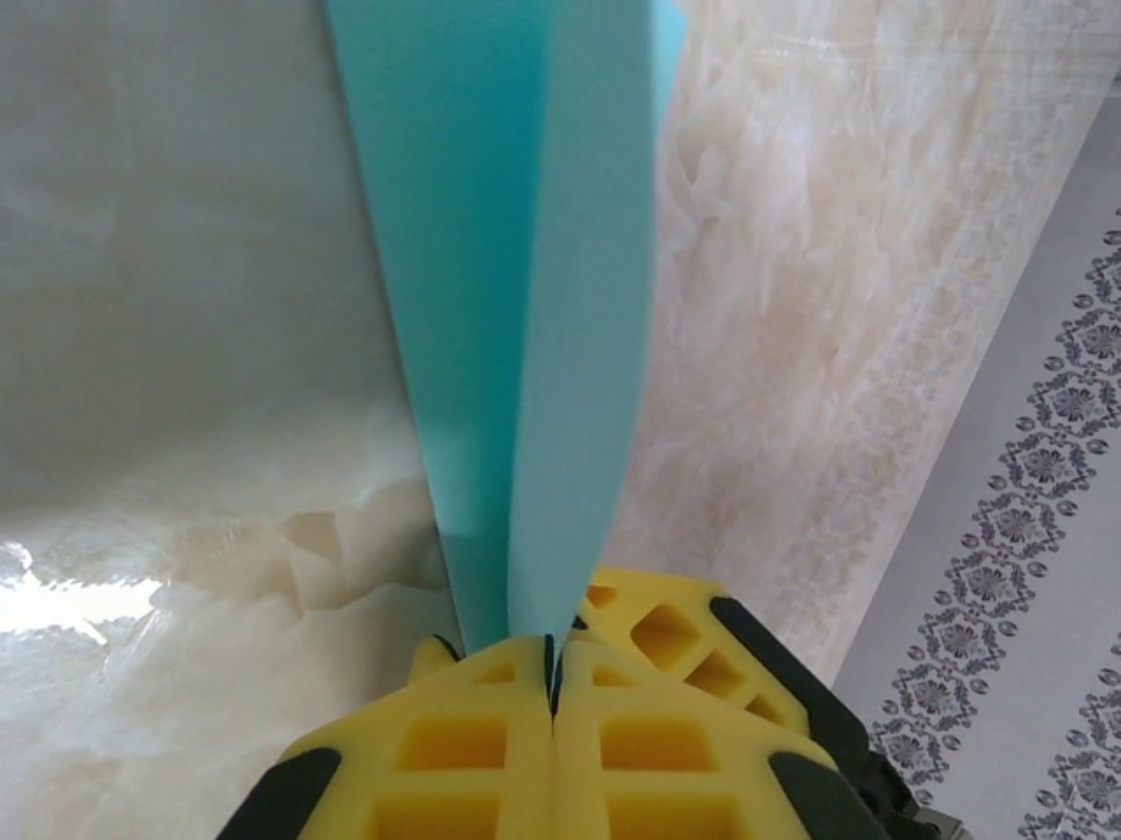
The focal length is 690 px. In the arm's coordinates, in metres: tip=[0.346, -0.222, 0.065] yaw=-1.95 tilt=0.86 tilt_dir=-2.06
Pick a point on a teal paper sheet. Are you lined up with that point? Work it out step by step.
Teal paper sheet: pixel (442, 77)
Where the gripper would land if it went straight down: (340, 523)
Error right in the picture: about 0.027 m
Error up in the picture: about 0.070 m
Picture right, in the arm's axes = (cos(yaw), sin(yaw)) = (cos(-1.95), sin(-1.95)) = (-0.370, -0.929)
Picture up, in the arm's axes = (-sin(yaw), cos(yaw)) = (0.929, -0.370)
Move = error right * picture right + error up * picture up = 0.027 * (-0.370, -0.929) + 0.070 * (0.929, -0.370) = (0.055, -0.051) m
Goal = tip + move = (0.346, -0.222) + (0.055, -0.051) = (0.401, -0.273) m
Distance to move = sqrt(0.055^2 + (-0.051)^2) = 0.075 m
Lined up (within 0.02 m)? 0.075 >= 0.02, so no
